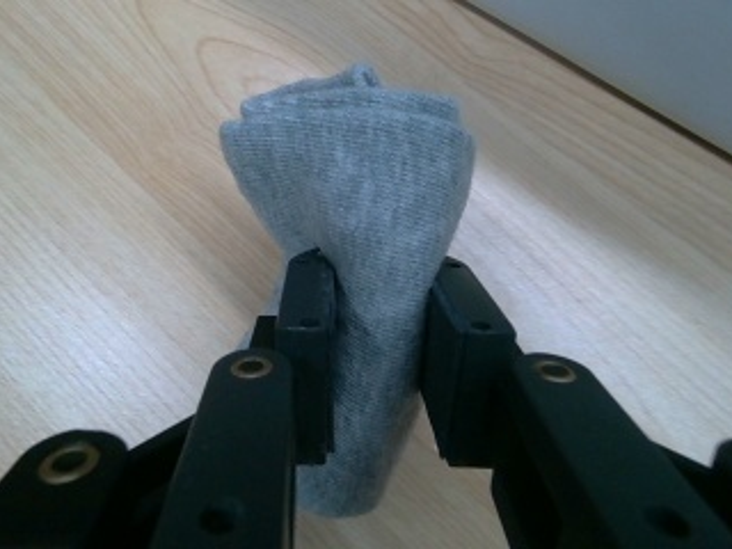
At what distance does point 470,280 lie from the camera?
9.4cm

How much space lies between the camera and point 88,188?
14.0 centimetres

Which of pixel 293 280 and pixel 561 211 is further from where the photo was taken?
pixel 561 211

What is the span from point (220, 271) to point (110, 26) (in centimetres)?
9.2

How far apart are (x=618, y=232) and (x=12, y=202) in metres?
0.17

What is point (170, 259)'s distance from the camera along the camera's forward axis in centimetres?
13.5

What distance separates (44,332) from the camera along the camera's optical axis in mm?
128

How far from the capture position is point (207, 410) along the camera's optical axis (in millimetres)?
62

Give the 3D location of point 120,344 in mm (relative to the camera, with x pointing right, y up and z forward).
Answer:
(-66, -19, 128)

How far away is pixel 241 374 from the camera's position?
6.9cm

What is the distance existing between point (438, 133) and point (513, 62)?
0.294ft

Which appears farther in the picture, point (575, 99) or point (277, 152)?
point (575, 99)

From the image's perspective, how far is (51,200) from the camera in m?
0.14

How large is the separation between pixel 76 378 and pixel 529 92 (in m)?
0.15

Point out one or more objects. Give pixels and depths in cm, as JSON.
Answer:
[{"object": "folded grey cloth", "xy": [364, 195], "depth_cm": 8.5}]

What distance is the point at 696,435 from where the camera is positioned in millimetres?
129

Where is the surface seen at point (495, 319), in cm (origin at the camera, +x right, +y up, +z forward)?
(2.0, -0.7, 8.1)

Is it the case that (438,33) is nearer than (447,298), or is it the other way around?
(447,298)
